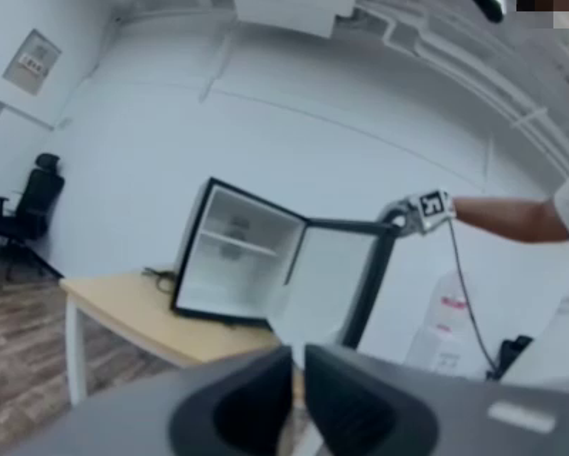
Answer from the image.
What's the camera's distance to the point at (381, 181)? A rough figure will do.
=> 1535 mm
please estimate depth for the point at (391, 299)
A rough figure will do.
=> 1446 mm
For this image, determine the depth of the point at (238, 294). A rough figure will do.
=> 907 mm
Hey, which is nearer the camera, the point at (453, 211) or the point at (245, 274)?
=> the point at (453, 211)
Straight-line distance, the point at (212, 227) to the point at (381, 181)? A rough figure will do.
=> 1282 mm
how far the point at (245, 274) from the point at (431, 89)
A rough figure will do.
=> 2299 mm
